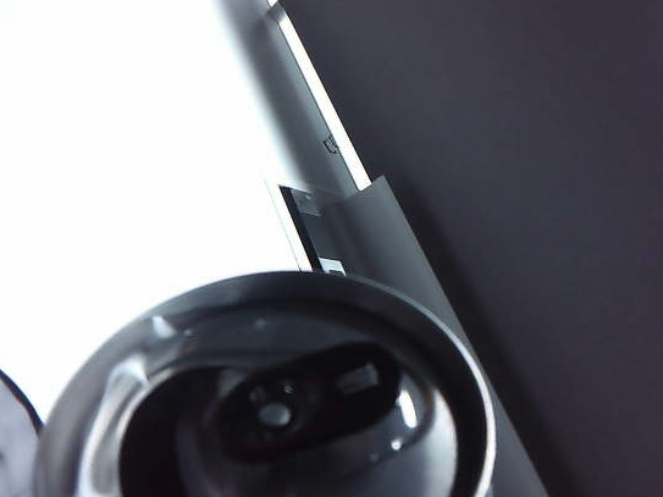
Query: Along the viewing direction, how far away is the spot at pixel (193,134) in cm?
Result: Close to 42.9 cm.
Query: Roughly how far is the spot at pixel (166,88) from the spot at pixel (62,62) in the actual scene in cm?
Result: My estimate is 8.5 cm.
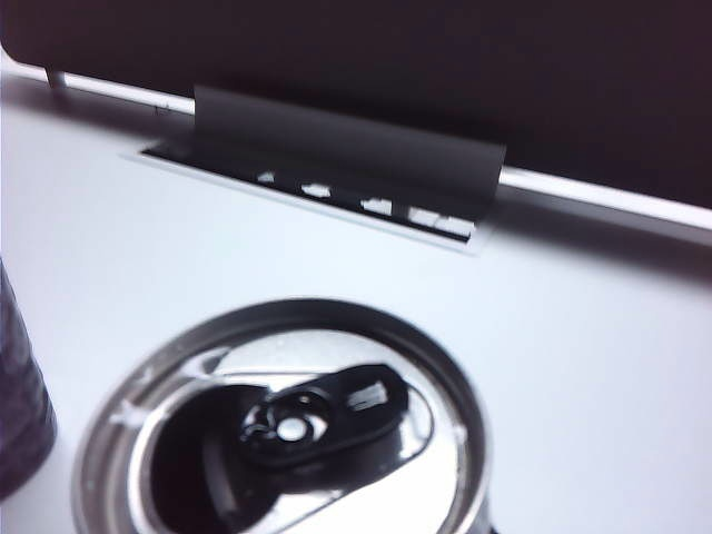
Query: Along the viewing direction, how far away is the spot at pixel (624,100) in cm?
Result: Close to 41.3 cm.
Query: Roughly how far is the spot at pixel (200,215) from the spot at pixel (216,293) in the actual scene in cm?
Result: My estimate is 11.9 cm.
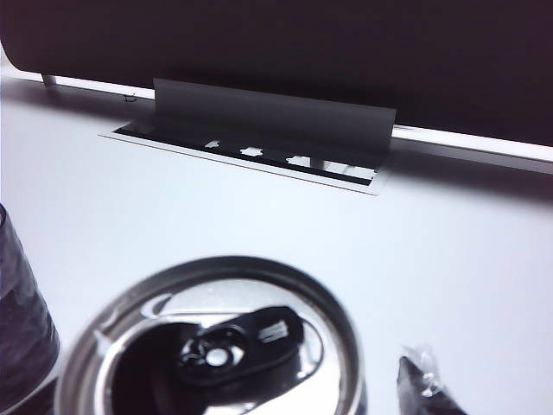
Query: Along the viewing direction, how far away is the spot at pixel (467,222) in cm?
Result: Close to 35.3 cm.
Query: Roughly how far is the spot at pixel (484,182) from the spot at pixel (467,222) in the actual scene in cm?
Result: My estimate is 8.6 cm.
